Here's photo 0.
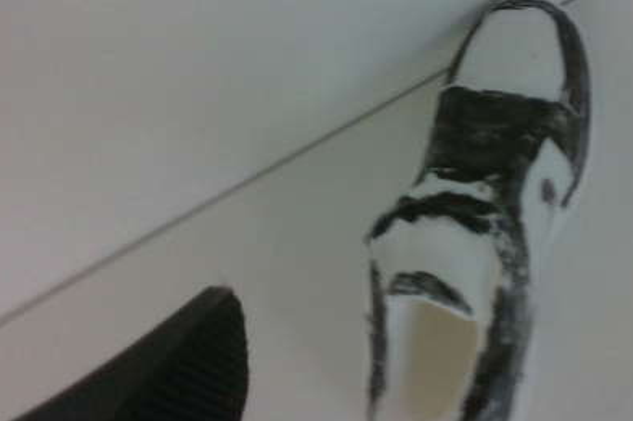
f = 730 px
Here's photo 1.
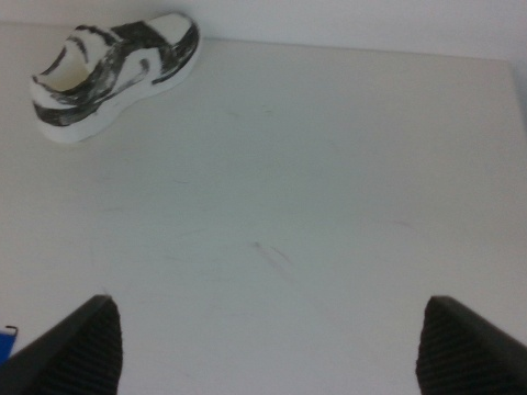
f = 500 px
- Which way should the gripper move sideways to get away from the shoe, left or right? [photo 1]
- right
